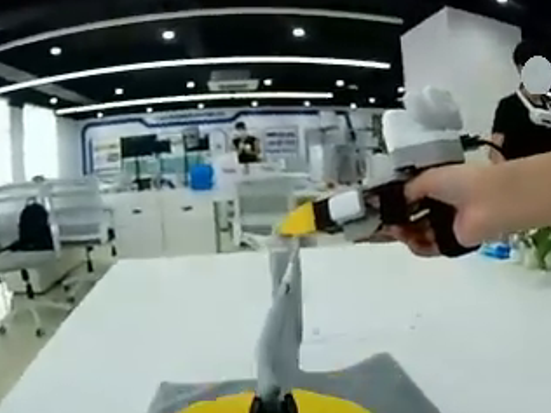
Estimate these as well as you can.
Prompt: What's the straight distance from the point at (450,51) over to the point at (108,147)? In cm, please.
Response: The segment joining the point at (450,51) and the point at (108,147) has a length of 495.9 centimetres.

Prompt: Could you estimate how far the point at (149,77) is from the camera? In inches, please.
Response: The range from the camera to the point at (149,77) is 215.3 inches.

